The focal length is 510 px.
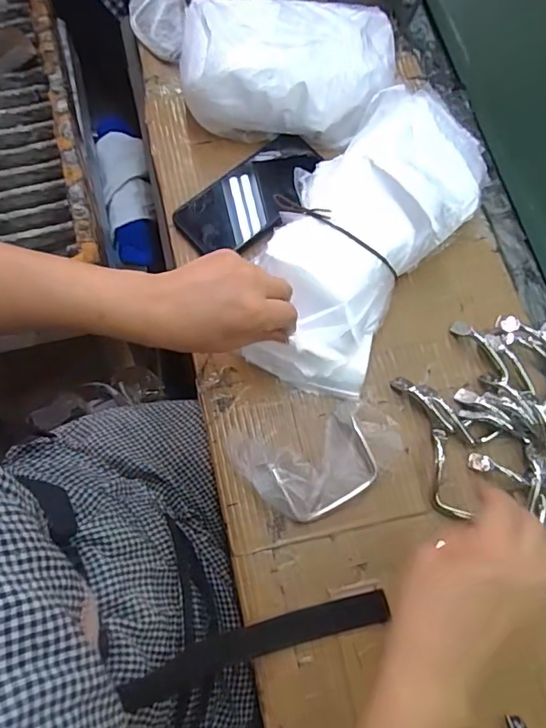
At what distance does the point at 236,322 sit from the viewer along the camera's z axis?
0.368 m

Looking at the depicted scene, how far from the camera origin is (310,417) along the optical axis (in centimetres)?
46.9

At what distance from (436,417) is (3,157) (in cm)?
65.2

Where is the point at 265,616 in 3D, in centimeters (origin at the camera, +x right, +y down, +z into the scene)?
(-0.6, 20.2, 41.2)

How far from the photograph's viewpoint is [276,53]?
1.646 feet

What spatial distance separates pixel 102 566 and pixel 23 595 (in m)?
0.146

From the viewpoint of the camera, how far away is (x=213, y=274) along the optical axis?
37.4cm

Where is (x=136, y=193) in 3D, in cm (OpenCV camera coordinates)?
(-22.8, -28.6, 86.1)

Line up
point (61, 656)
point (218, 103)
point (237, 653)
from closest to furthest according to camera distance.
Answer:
point (61, 656) < point (237, 653) < point (218, 103)

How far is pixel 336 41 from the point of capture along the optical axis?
51.8 centimetres

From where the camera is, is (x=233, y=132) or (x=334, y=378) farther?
(x=233, y=132)

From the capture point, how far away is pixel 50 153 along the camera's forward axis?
710mm

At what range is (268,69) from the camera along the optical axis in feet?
1.637

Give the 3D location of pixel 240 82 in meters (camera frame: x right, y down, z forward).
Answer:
(-0.032, -0.272, 0.497)

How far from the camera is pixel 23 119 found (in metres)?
0.722

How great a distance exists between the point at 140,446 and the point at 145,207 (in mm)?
495

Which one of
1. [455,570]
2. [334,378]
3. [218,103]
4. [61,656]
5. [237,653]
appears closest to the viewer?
[61,656]

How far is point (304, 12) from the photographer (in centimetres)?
53.3

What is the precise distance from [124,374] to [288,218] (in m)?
0.667

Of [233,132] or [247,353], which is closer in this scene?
[247,353]

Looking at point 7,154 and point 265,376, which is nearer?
point 265,376

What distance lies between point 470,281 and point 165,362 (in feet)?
2.864

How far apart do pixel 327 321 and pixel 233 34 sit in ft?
0.978
